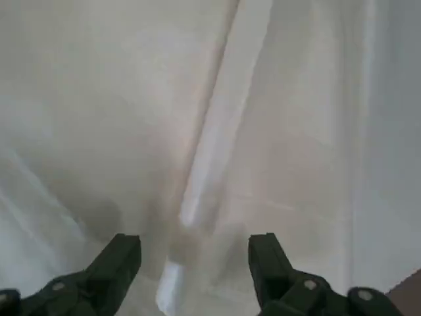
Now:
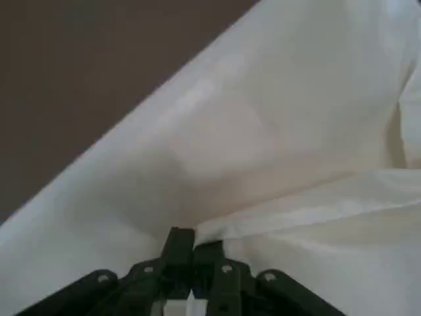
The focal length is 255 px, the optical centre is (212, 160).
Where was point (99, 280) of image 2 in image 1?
on the gripper
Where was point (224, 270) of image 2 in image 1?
on the gripper
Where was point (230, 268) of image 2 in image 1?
on the gripper
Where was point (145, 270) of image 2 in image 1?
on the gripper
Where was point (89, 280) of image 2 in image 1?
on the gripper
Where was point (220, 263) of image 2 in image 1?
on the gripper
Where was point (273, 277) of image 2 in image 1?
on the gripper
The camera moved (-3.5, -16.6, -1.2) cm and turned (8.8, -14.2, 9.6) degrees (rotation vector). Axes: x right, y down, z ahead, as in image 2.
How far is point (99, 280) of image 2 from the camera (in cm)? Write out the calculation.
Same point in image 1: it moves with the camera, so can't triangulate
Depth by eye ≈ 9.6 cm
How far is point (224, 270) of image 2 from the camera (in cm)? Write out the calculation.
Same point in image 1: it moves with the camera, so can't triangulate
Depth by eye ≈ 10.0 cm
